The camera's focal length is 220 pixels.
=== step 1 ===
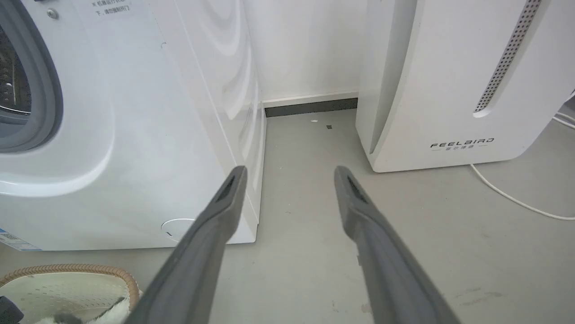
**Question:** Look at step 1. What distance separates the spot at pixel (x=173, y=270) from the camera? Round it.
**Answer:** Approximately 6 cm.

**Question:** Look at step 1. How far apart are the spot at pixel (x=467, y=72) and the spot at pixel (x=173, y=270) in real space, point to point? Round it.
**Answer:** Approximately 50 cm.

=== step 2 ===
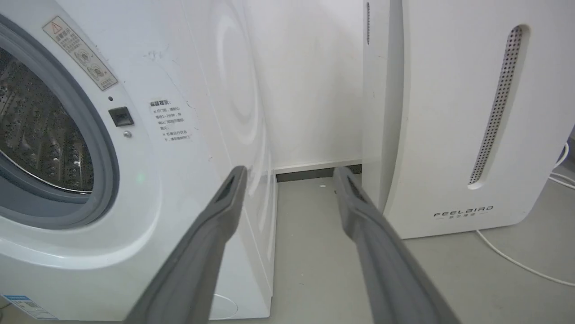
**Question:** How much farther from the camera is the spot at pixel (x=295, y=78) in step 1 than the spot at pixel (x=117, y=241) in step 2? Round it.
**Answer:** 38 cm.

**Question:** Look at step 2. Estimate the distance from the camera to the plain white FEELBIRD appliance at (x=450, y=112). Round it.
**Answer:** Approximately 39 cm.

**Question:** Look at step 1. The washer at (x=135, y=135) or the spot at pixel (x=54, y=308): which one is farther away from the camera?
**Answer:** The spot at pixel (x=54, y=308).

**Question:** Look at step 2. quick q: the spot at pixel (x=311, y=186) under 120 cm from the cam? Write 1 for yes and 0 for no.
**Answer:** 1

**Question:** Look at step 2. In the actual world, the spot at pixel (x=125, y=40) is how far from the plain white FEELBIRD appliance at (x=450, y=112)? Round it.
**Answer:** Approximately 48 cm.

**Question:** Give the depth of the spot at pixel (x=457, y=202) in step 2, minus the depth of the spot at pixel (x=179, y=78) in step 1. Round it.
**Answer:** 29 cm.

